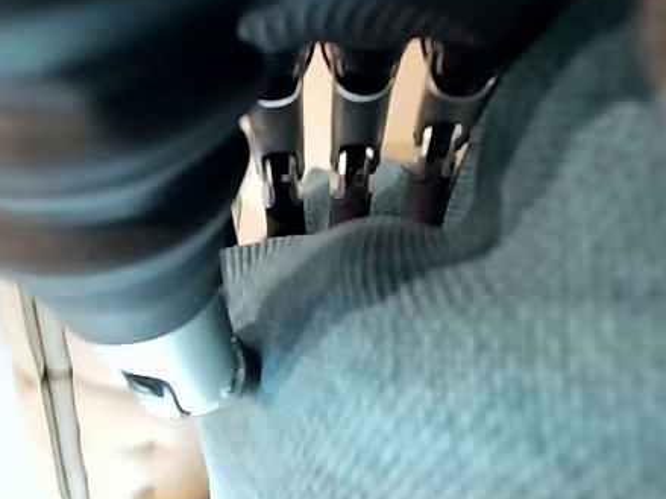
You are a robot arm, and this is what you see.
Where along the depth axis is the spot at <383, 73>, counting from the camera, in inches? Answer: 4.8 in
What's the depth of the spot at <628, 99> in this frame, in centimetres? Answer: 7.1 cm
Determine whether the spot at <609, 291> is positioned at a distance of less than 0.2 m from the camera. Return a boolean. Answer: True
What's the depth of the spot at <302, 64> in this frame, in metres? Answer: 0.118 m
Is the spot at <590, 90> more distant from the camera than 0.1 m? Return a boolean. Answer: False
